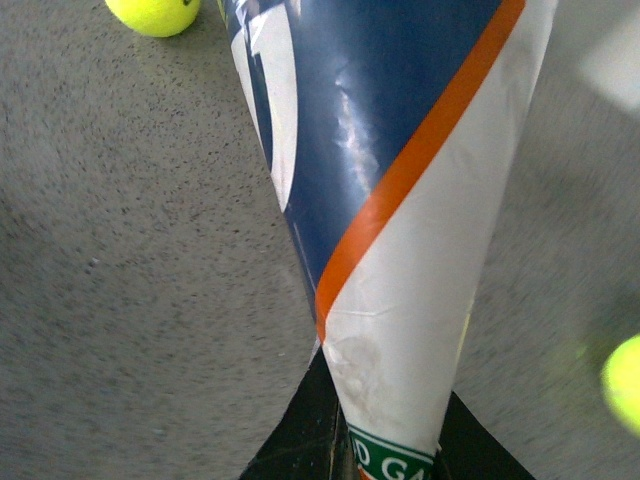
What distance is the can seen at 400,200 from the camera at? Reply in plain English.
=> The distance from the camera to the can seen at 400,200 is 5.8 centimetres.
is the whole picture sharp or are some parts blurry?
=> some parts are blurry, especially over on the right side.
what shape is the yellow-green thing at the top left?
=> round, like a ball
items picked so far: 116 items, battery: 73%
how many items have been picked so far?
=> 116 items have been picked so far.
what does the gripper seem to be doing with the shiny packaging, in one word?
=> holding
